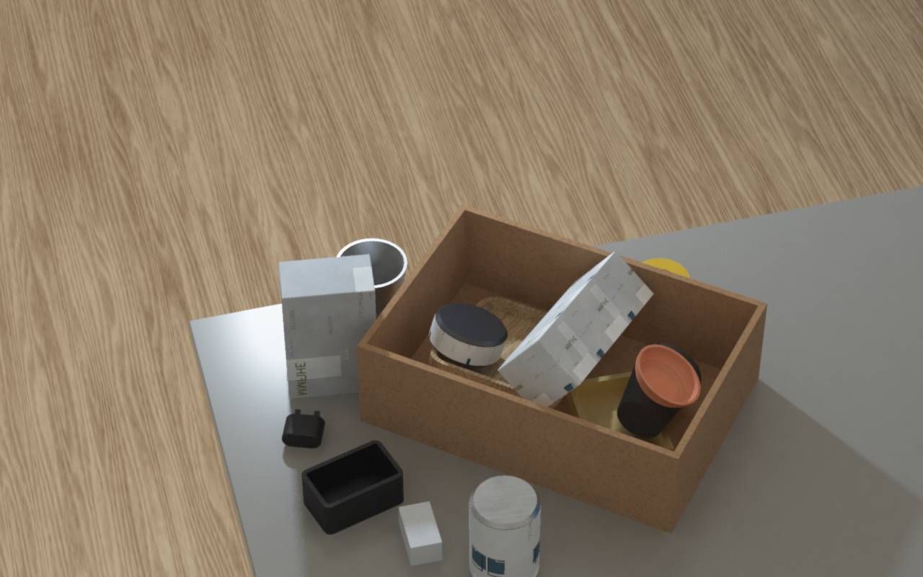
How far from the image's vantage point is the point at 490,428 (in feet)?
8.471

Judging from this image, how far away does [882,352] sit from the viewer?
2.754 meters

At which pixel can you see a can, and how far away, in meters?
(468, 335), 2.630 meters

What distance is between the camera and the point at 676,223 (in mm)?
4313

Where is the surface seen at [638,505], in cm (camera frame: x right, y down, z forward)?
(19.1, 23.3, 255.1)

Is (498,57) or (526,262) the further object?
(498,57)

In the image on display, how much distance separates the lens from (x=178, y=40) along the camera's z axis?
471.1 cm

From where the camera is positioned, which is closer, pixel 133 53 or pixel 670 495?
pixel 670 495

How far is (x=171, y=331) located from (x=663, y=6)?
1.301m

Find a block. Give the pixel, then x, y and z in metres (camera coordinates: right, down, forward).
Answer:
[420,533], at (-0.043, 0.260, 2.519)

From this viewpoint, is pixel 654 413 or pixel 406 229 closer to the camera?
pixel 654 413

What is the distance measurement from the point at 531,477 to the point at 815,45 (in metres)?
2.288

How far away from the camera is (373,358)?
2.596 meters

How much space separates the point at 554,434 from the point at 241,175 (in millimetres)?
1978

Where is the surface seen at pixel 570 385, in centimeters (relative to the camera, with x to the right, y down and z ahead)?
(11.7, 10.4, 253.4)

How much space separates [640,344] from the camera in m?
2.761

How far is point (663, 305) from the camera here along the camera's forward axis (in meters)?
2.708

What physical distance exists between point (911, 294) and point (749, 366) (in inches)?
11.09

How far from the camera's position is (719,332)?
269.5 cm
